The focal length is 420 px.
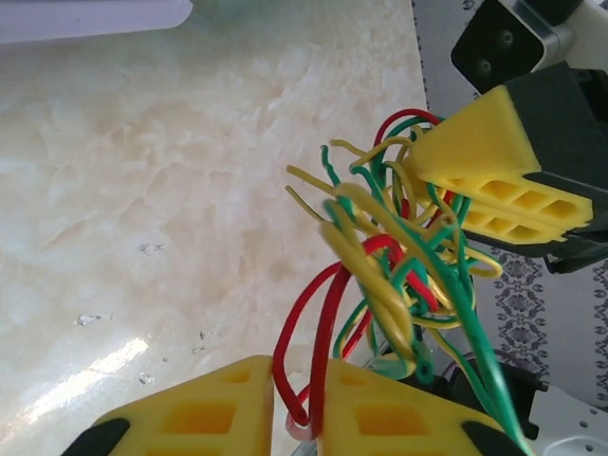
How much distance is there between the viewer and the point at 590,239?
15.8 cm

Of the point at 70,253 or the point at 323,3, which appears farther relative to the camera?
the point at 323,3

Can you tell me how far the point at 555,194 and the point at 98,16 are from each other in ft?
0.547

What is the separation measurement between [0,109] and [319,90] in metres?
0.253

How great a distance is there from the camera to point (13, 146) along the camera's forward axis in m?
0.190

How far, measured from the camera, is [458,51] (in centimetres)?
22.0

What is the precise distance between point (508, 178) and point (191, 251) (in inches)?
7.67

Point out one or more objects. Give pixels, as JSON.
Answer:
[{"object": "red cable", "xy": [326, 317]}]

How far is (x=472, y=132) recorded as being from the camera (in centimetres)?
14.3

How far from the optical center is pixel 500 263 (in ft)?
2.157

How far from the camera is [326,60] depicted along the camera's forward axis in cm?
38.1

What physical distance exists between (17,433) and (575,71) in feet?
0.949

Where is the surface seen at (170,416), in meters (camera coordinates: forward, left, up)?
(0.067, 0.022, -0.031)

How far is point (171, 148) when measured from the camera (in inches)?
10.12

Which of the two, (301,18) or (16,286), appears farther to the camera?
(301,18)

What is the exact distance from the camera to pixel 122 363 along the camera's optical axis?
0.233 meters

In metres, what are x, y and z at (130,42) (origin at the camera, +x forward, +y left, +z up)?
(0.235, 0.100, 0.107)

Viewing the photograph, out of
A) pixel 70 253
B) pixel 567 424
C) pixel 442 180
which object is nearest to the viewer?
pixel 442 180
